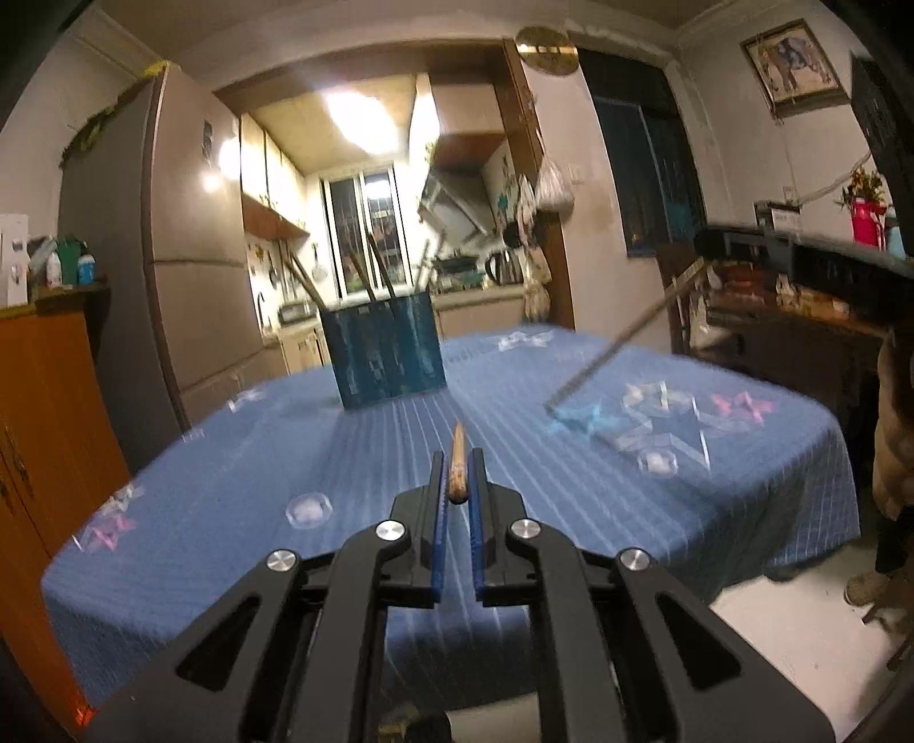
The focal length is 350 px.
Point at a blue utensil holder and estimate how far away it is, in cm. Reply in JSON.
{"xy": [385, 355], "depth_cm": 44.1}
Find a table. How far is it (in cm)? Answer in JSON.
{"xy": [229, 486], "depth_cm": 28.0}
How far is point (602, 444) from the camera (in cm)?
25.4
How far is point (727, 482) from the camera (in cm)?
16.6
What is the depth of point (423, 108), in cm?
168.5
